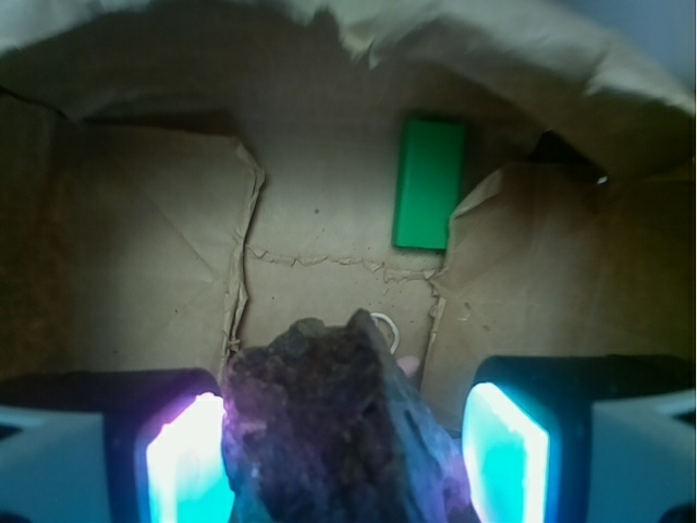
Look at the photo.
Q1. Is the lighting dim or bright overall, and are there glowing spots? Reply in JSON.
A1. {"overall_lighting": "dim", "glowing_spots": true}

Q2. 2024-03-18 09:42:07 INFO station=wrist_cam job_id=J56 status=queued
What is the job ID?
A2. The job ID is J56.

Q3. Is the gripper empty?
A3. No, it isn't.

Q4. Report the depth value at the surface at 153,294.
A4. 7.5 in

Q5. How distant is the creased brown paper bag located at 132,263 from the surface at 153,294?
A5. 0.8 in

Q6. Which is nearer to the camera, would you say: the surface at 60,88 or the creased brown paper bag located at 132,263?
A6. the surface at 60,88

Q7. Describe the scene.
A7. The view looks down into a creased brown paper bag in dim light. A rough, dark rock sits between two gripper fingers that glow cyan and pink. Further in are a green rectangular block and a small pale ring that is partly hidden.

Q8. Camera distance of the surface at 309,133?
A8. 7.5 in

